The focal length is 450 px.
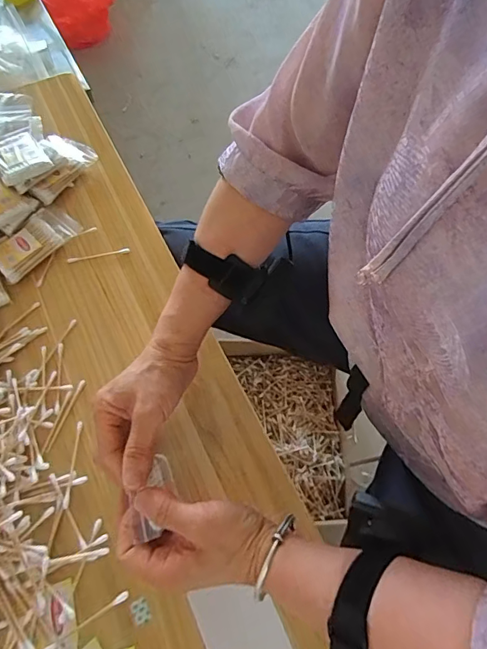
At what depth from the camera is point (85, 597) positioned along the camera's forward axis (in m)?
0.43

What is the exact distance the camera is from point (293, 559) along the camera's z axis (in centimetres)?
36.4

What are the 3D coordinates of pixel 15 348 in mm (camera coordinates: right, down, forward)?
(-239, 18, 493)

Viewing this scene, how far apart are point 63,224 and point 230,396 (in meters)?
0.29

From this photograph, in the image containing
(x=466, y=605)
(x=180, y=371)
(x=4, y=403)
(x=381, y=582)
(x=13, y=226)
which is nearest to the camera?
(x=466, y=605)

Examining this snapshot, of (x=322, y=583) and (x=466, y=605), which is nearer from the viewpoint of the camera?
(x=466, y=605)

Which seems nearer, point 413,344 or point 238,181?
point 413,344

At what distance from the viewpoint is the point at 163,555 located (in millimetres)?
380

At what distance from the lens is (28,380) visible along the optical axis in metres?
0.48

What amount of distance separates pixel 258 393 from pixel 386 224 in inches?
29.45

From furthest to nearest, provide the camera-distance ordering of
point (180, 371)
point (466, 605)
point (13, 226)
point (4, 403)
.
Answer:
point (13, 226)
point (4, 403)
point (180, 371)
point (466, 605)

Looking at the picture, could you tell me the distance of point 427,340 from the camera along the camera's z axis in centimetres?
23.4

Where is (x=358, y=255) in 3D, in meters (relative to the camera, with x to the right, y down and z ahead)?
(0.080, -0.051, 0.304)

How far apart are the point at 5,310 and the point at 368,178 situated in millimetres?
422

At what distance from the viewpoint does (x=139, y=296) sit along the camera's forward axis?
51.9 cm

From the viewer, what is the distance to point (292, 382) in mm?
971

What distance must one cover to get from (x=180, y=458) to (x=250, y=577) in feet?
0.42

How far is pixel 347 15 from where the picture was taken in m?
0.23

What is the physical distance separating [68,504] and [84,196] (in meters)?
0.34

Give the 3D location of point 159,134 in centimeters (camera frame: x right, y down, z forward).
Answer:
(-23.9, -54.7, 118.5)

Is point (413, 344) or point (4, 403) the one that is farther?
point (4, 403)

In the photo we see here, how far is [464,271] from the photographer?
20.2cm

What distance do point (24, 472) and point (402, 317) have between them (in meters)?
0.37
